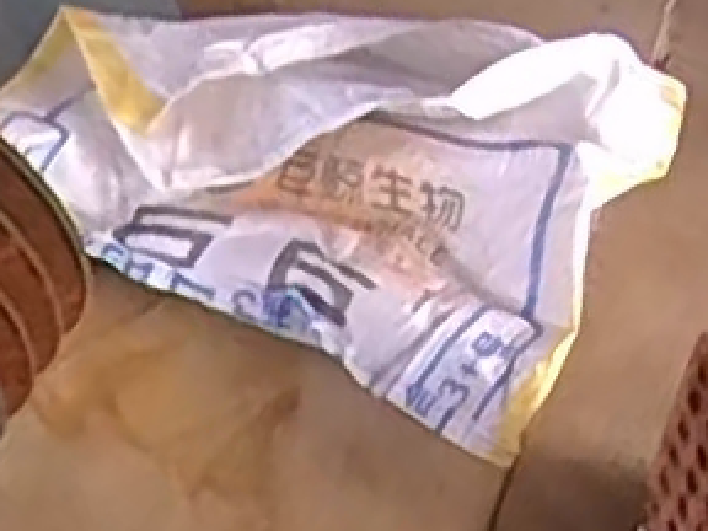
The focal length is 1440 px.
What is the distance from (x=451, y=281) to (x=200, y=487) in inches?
9.41

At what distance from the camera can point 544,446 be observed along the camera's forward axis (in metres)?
1.019

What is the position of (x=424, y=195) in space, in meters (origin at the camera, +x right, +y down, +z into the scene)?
(0.054, -0.054, 1.118)

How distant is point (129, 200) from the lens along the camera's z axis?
112.0 centimetres

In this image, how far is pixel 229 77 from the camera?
1.124 m

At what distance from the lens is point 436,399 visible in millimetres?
1012

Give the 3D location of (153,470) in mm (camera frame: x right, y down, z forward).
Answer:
(-143, 147, 1041)

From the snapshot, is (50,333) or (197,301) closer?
(50,333)

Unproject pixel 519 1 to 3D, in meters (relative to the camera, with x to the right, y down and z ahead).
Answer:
(0.163, -0.258, 1.418)

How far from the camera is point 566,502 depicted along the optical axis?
1.004m

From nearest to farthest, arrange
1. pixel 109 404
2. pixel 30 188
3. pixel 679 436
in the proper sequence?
pixel 30 188, pixel 679 436, pixel 109 404

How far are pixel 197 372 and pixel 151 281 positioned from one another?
0.076 m

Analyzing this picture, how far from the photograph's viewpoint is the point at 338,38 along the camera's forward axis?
1164 millimetres

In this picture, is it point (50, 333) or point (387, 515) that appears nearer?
point (50, 333)

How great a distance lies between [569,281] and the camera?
40.70 inches

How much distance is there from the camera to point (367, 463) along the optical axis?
3.317 feet

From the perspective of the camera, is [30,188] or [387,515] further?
[387,515]

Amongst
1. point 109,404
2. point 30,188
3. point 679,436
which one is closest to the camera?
point 30,188

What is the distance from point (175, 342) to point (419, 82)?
0.999ft

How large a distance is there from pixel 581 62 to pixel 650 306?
0.195 metres

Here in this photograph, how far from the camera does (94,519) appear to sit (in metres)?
1.018

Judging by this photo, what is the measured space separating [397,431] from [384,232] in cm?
17.7

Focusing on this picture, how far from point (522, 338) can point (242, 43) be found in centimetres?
32.2
